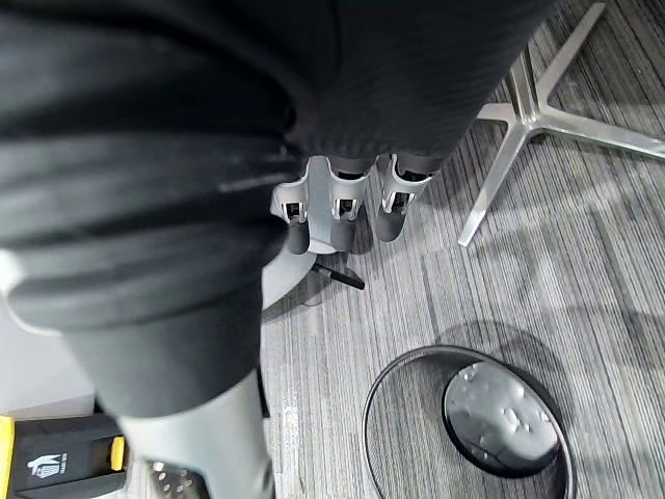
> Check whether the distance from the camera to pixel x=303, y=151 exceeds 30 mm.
Yep.
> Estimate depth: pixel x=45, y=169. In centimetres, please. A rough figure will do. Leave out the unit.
4
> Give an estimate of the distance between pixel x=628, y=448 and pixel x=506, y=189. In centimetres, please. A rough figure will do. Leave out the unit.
42
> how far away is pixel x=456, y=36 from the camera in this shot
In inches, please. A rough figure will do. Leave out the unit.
2
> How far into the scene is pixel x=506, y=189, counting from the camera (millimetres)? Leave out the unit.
559
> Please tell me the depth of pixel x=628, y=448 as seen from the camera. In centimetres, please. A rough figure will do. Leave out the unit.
40
